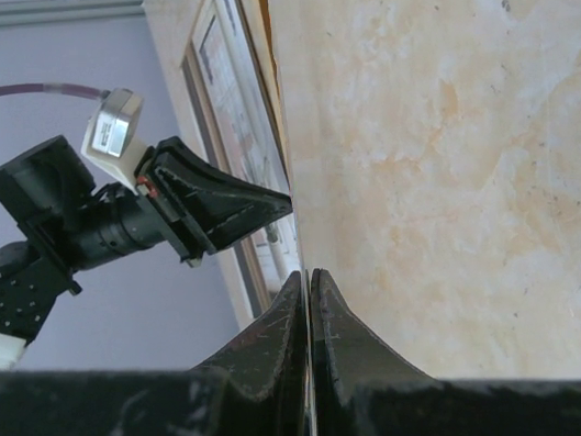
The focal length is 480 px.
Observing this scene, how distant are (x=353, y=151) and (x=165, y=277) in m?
0.625

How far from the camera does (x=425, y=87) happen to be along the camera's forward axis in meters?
0.261

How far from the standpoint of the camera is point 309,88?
1.272 feet

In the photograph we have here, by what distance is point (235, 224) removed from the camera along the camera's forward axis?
414mm

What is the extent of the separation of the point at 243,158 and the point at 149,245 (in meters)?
0.212

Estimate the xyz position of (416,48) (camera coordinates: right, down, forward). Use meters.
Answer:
(0.071, -0.094, 0.258)

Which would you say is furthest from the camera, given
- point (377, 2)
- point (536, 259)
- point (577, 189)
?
point (377, 2)

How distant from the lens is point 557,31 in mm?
182

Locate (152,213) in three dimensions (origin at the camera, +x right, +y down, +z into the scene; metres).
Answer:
(-0.108, -0.004, 0.382)

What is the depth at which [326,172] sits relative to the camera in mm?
398

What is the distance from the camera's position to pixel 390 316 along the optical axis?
1.195ft

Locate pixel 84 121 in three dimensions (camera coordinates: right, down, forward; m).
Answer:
(-0.368, -0.173, 0.871)

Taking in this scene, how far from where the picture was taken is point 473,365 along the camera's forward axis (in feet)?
0.941

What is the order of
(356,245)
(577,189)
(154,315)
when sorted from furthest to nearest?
(154,315) → (356,245) → (577,189)

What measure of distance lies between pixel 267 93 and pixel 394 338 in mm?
256

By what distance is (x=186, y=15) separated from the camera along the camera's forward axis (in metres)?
0.657

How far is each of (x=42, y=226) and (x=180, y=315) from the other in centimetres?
53.4

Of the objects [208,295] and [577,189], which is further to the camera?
[208,295]

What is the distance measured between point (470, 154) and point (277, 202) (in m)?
0.210

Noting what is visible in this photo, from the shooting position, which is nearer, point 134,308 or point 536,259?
point 536,259

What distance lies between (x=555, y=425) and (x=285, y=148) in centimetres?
43.7

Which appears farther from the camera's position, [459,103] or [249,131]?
[249,131]

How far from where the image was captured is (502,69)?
21.0 cm
